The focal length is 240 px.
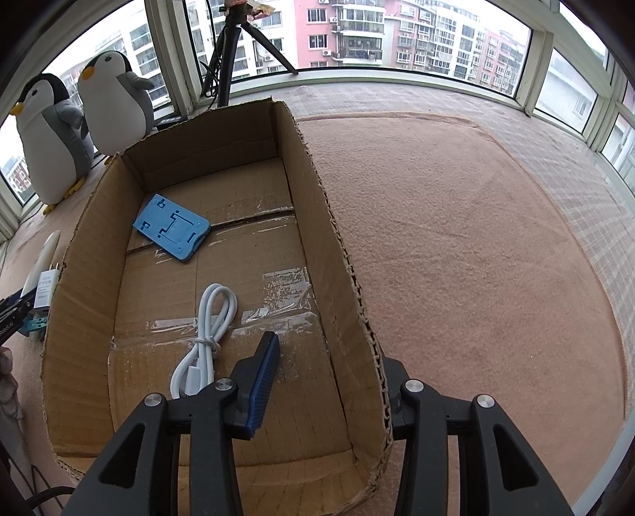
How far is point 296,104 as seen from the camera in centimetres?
30.2

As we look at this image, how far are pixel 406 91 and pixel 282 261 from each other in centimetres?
43.7

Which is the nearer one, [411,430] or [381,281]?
[411,430]

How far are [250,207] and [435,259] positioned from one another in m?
0.14

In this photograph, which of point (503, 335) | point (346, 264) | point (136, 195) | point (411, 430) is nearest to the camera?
point (411, 430)

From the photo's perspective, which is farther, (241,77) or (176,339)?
(241,77)

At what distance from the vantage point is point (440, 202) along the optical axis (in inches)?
7.25

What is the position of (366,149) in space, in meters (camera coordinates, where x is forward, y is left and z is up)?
(0.224, -0.051, 0.130)

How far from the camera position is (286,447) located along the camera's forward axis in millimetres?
100

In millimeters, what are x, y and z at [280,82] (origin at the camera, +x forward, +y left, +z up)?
(340, 67, 351)

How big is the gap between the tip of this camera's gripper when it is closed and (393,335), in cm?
4.2

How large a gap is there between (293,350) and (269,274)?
51 millimetres

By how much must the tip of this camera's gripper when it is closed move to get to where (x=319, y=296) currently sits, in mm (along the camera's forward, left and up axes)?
(1, 0, 26)

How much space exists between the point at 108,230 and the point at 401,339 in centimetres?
23.1

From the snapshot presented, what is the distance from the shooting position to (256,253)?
0.522 feet

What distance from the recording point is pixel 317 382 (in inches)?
4.59

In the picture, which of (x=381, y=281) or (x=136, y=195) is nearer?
(x=381, y=281)

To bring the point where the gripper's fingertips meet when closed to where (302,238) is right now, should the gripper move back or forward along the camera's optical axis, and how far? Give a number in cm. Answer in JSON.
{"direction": "forward", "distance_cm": 2.9}

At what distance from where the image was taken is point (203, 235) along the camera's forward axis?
163 mm

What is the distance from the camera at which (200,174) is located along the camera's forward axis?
0.20m

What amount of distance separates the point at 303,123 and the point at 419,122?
0.515 ft

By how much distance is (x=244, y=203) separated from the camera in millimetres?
181

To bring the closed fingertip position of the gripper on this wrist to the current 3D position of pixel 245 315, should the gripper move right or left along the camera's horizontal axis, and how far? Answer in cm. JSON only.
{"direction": "left", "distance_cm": 4.3}

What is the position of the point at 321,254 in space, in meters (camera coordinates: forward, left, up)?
(0.113, -0.002, 0.010)

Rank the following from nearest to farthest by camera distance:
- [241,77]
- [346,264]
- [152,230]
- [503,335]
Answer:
[346,264] → [503,335] → [152,230] → [241,77]

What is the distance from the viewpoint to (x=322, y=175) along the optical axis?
0.20 meters

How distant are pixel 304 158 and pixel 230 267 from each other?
0.08 metres
